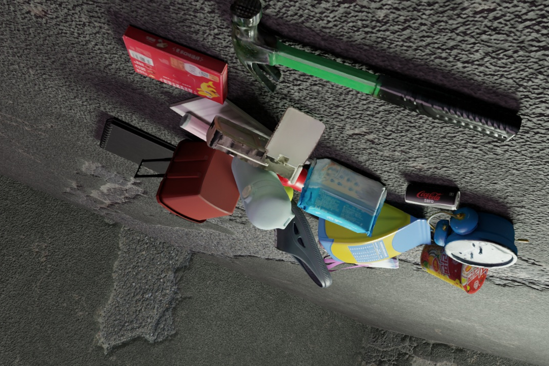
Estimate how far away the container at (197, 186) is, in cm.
89.7
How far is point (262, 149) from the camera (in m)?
0.616
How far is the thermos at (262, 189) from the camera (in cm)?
72.3
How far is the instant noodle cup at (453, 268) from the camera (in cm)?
96.4
